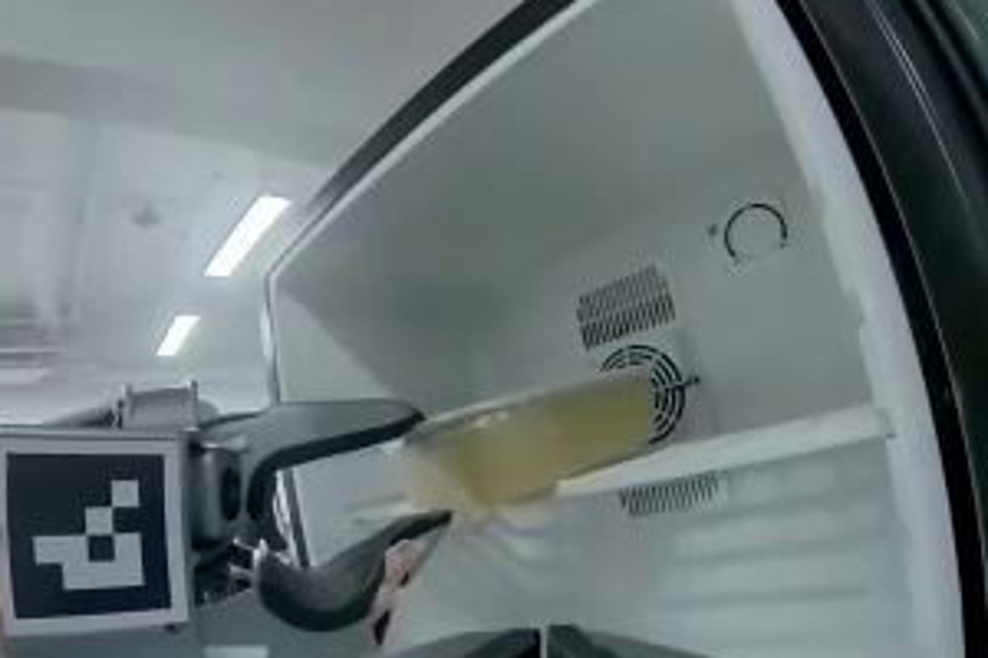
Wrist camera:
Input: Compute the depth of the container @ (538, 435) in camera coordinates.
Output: About 24.0 centimeters from the camera.
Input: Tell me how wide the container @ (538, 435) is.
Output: 5.1 centimeters wide.
